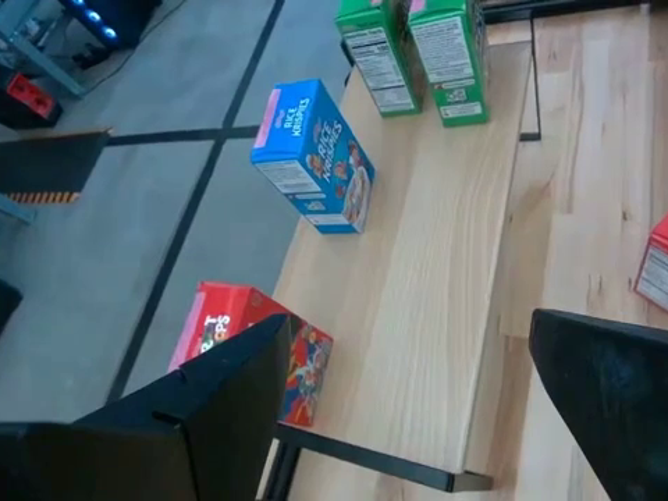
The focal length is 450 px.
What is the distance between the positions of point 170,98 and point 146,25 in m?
0.888

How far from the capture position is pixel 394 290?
0.376m

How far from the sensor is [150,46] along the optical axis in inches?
117.48

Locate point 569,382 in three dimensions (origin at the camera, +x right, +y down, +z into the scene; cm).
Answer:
(4.7, 2.6, 8.5)

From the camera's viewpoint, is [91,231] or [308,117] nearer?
[308,117]

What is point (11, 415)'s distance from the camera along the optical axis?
79.13 inches

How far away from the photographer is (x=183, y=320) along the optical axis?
1.844 metres

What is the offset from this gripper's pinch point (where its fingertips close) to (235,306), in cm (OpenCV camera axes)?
(-7.8, 1.4, 17.2)

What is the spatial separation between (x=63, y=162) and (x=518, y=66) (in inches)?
116.88

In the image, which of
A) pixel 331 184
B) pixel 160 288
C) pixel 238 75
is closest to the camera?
pixel 331 184

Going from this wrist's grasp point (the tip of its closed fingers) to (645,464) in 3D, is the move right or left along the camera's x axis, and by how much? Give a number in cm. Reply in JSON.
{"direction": "right", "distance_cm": 3.0}

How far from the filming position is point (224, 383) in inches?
2.81

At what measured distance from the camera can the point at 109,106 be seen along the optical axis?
9.346 feet

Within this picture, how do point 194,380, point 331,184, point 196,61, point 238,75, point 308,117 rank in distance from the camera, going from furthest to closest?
point 196,61, point 238,75, point 331,184, point 308,117, point 194,380

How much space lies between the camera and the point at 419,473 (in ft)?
0.956

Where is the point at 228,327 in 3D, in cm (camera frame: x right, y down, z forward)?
(-6.2, 4.6, 27.5)

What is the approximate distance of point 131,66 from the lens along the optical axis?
9.722 feet

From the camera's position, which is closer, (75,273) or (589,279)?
(589,279)

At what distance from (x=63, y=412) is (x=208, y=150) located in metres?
1.298

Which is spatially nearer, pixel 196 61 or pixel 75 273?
pixel 75 273

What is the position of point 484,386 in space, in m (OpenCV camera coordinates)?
(0.155, 0.139, 0.449)

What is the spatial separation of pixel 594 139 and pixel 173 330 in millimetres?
1694

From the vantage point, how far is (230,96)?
238.5cm

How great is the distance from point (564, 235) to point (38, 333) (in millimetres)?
2383

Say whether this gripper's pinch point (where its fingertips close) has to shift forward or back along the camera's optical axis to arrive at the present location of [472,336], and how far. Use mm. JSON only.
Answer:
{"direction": "forward", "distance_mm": 222}

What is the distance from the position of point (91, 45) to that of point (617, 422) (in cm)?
379.0

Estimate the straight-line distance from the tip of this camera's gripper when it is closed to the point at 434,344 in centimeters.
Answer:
24.4
